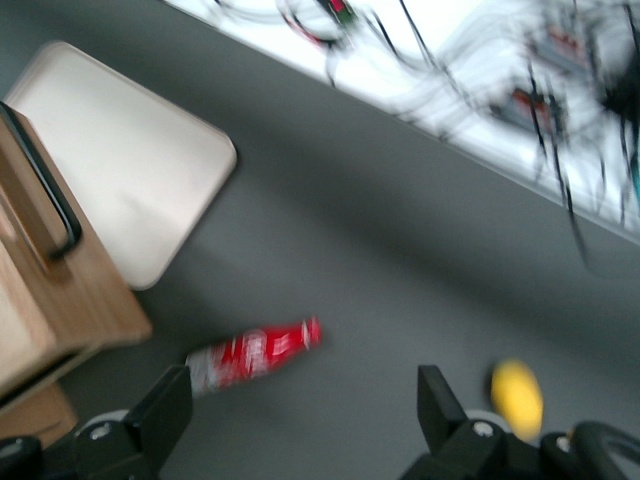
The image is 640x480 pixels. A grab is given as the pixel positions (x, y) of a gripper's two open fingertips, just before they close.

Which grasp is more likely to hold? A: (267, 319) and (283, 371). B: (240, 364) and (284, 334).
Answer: A

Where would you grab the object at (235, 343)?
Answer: [[252, 326], [268, 374]]

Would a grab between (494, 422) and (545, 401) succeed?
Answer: Yes

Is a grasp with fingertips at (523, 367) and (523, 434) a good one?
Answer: Yes

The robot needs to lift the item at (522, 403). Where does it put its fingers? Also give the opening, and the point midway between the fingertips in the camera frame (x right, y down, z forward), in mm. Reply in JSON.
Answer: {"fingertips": [[483, 406], [544, 388]], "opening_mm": 89, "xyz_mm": [263, 219, 532]}

